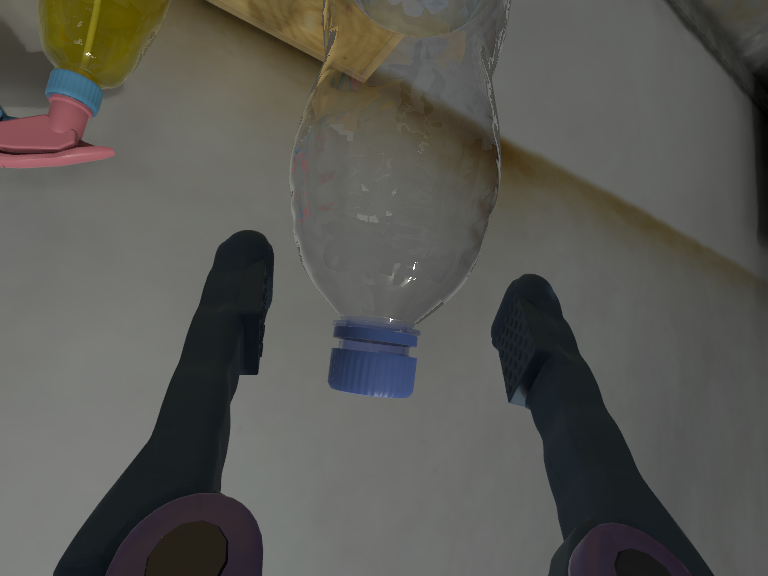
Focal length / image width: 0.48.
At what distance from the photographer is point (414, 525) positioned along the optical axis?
1.467 ft

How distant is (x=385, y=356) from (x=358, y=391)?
16 mm

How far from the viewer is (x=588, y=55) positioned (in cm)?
74.8

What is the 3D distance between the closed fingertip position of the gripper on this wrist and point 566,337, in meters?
0.058

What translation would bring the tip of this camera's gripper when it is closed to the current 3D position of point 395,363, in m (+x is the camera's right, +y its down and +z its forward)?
(0.002, 0.027, 0.005)

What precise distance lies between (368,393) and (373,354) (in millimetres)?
14

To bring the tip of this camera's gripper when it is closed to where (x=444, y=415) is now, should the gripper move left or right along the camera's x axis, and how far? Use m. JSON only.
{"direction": "right", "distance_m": 0.074}

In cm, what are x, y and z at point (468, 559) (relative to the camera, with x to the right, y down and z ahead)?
(10.5, 33.9, 48.3)

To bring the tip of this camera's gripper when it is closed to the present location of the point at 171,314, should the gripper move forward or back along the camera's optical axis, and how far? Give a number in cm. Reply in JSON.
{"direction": "forward", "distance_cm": 20.4}

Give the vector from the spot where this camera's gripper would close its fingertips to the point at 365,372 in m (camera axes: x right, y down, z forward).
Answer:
(-0.009, 0.029, 0.002)

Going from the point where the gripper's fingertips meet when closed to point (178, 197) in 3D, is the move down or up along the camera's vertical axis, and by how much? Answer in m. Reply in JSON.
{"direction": "up", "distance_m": 0.083}

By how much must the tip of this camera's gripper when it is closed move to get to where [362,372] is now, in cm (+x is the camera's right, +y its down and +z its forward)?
(-1.0, 2.9, 0.2)

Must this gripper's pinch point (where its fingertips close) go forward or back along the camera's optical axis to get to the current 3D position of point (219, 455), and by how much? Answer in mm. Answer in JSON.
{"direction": "back", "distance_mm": 67}

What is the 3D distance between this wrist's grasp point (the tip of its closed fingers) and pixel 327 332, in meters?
0.289

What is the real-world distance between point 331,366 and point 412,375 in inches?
1.22

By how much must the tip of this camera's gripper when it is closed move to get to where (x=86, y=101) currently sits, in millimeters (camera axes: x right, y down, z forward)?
(-206, -129, 130)

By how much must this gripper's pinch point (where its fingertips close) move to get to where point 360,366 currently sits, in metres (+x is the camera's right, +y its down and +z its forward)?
(-0.010, 0.027, 0.003)

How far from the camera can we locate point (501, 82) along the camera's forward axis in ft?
1.983

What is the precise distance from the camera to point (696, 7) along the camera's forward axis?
1.042 metres

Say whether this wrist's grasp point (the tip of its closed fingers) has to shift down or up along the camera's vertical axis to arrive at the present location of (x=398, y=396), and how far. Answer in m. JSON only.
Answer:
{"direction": "down", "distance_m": 0.039}
